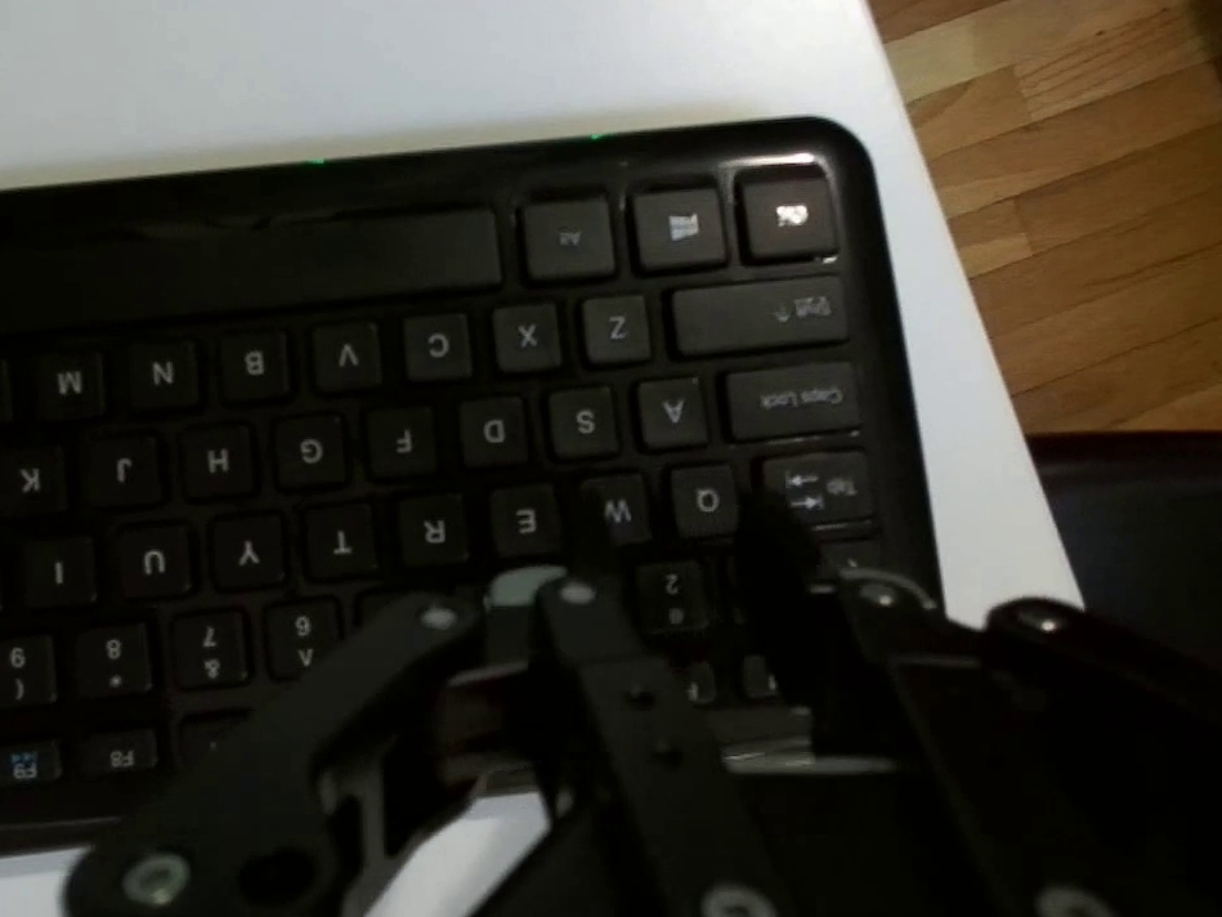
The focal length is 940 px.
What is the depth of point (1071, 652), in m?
0.112
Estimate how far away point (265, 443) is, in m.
0.196
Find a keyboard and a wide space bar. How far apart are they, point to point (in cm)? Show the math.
Keyboard: at (101, 425), depth ≈ 19.6 cm
Wide space bar: at (363, 258), depth ≈ 19.8 cm
Gap across the image ≈ 6.4 cm
Depth gap = 19.8 - 19.6 = 0.2 cm
Straight-line distance = √(gap across the image² + depth gap²) = √(6.4² + 0.2²) = 6.4 cm
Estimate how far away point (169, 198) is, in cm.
20.1
